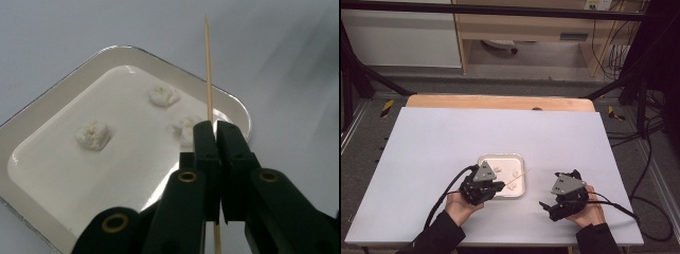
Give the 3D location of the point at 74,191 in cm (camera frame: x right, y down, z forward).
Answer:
(-6.5, 4.4, 16.4)

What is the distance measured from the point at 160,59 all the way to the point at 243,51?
0.303 feet

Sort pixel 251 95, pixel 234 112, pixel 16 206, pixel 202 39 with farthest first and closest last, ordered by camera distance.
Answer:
1. pixel 202 39
2. pixel 251 95
3. pixel 234 112
4. pixel 16 206

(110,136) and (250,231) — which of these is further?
(110,136)

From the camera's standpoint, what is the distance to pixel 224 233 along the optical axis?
0.475 feet

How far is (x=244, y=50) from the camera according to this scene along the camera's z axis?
0.234 meters

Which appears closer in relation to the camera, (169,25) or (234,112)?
(234,112)

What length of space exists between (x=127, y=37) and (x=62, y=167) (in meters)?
0.151

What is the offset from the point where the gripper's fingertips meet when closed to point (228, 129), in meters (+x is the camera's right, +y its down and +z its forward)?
(0.004, -0.006, -0.019)

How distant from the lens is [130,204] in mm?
156

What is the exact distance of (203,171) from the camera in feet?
0.251

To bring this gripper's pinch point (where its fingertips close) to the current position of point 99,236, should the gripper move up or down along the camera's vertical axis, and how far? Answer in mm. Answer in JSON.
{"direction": "down", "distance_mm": 18}

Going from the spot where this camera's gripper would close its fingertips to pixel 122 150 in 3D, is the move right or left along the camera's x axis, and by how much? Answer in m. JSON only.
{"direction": "left", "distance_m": 0.055}

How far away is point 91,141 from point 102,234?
124 millimetres

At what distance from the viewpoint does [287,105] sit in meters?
0.195

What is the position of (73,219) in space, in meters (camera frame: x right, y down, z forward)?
(-0.062, 0.060, 0.154)

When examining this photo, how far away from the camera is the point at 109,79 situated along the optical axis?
8.52 inches

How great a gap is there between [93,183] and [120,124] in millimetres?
50

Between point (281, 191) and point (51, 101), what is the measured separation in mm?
185

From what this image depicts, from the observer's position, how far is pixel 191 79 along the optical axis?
0.634ft

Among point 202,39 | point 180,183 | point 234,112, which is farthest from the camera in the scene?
point 202,39

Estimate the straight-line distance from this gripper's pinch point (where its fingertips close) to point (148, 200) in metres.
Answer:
0.070

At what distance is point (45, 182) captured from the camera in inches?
6.61

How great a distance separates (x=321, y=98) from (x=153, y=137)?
0.155 m

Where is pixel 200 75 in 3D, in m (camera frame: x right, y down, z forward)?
(0.030, -0.049, 0.218)

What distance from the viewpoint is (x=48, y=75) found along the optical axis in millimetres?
224

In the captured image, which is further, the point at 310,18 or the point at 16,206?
the point at 310,18
